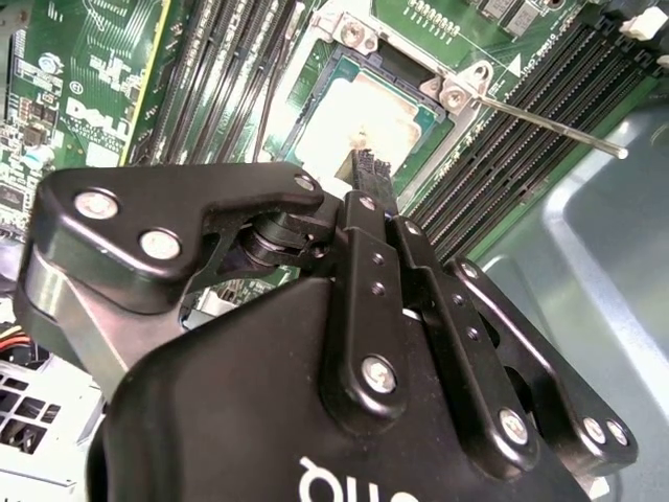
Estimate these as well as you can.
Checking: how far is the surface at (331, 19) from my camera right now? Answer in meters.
Depth: 0.150 meters.

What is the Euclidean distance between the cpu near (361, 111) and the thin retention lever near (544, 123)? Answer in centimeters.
Looks like 6.9 centimeters.

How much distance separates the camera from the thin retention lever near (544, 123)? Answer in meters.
That's 0.128 meters.

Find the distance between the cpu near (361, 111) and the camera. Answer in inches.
6.6 inches, roughly.

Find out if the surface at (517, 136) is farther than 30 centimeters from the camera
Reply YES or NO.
NO.

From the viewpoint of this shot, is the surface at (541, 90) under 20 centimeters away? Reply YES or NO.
YES.

